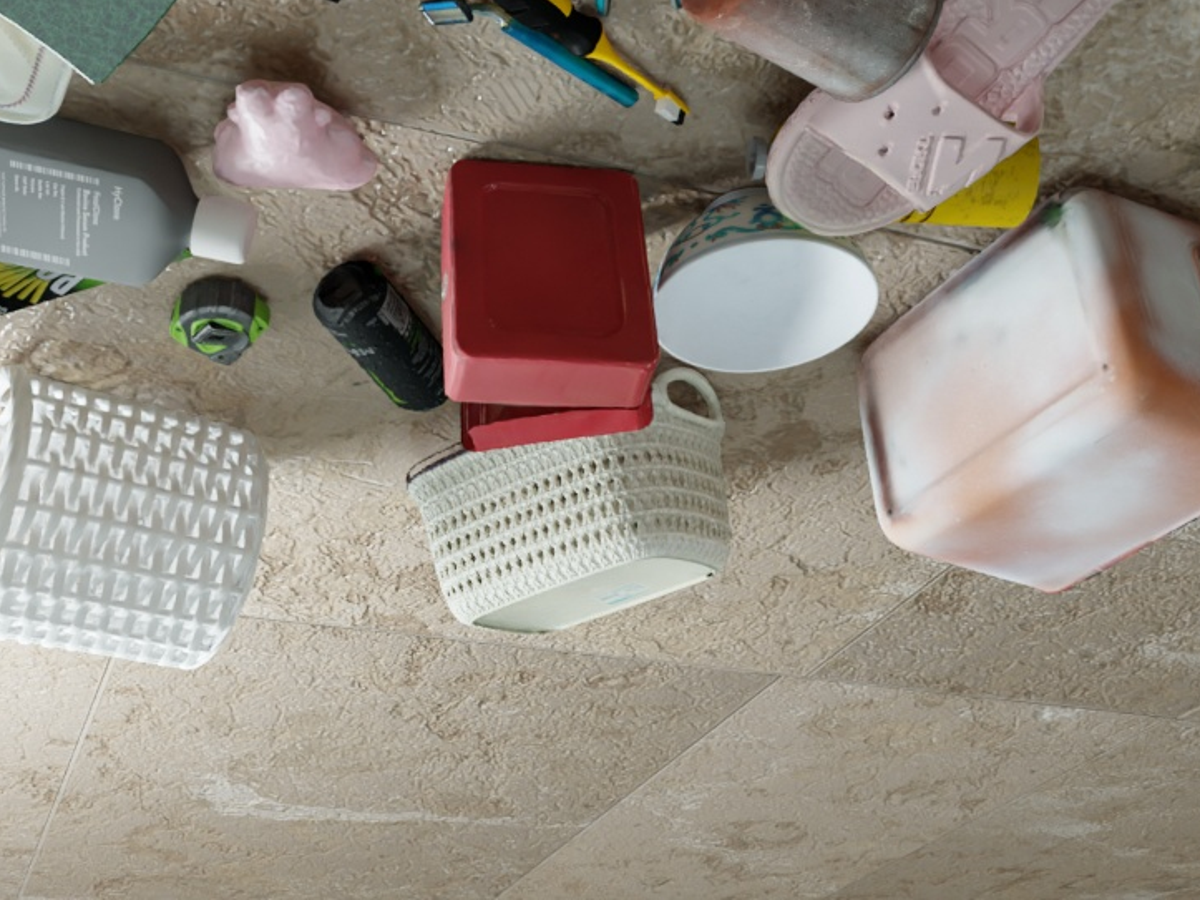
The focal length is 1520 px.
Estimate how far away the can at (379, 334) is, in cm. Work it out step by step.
Endpoints: (328, 271), (444, 403)
Actual size ~ 12.1 cm
Size in the image = sqrt((444 - 328)**2 + (403 - 271)**2) = 176 px
Depth = focal length * actual size / size in the image = 1520 * 12.1 / 176 = 104.5 cm
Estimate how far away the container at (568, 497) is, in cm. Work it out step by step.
Endpoints: (433, 563), (723, 462)
Actual size ~ 23.7 cm
Size in the image = sqrt((723 - 433)**2 + (563 - 462)**2) = 307 px
Depth = focal length * actual size / size in the image = 1520 * 23.7 / 307 = 117.3 cm
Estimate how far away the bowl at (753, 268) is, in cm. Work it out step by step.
Endpoints: (654, 290), (879, 290)
Actual size ~ 14.4 cm
Size in the image = 879 - 654 = 225 px
Depth = focal length * actual size / size in the image = 1520 * 14.4 / 225 = 97.3 cm
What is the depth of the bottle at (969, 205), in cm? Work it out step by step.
Endpoints: (750, 178), (1040, 179)
Actual size ~ 17.3 cm
Size in the image = sqrt((1040 - 750)**2 + (179 - 178)**2) = 290 px
Depth = focal length * actual size / size in the image = 1520 * 17.3 / 290 = 90.7 cm
